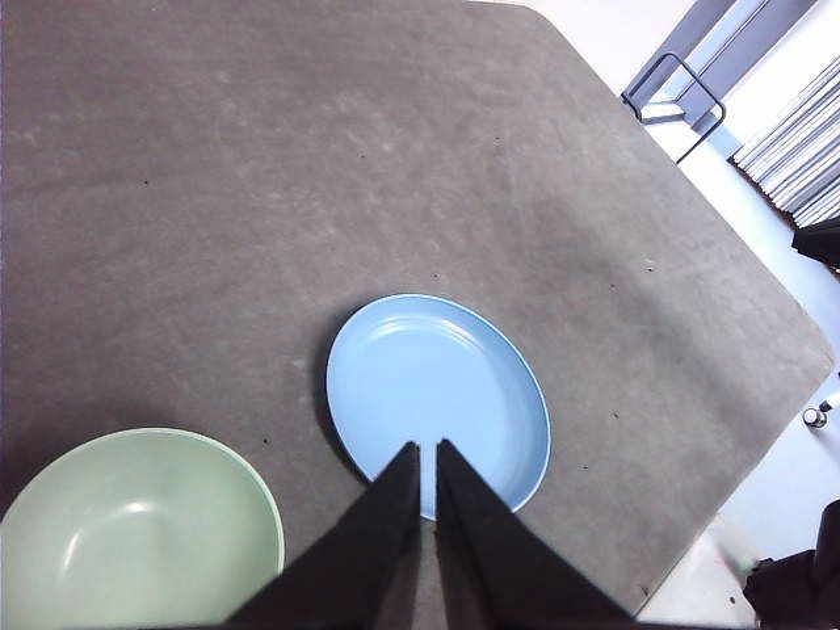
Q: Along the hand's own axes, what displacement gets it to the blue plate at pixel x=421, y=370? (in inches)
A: Left: 0.3 in, down: 6.0 in and forward: 14.0 in
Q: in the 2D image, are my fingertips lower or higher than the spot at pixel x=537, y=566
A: Higher
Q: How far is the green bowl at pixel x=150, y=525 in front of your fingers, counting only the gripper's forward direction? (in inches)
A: 7.4 in
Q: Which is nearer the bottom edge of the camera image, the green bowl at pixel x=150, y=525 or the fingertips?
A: The green bowl at pixel x=150, y=525
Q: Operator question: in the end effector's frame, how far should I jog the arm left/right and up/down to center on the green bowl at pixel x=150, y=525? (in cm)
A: Left: 16.9 cm and down: 17.4 cm
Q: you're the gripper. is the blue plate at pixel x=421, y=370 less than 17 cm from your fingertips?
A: No
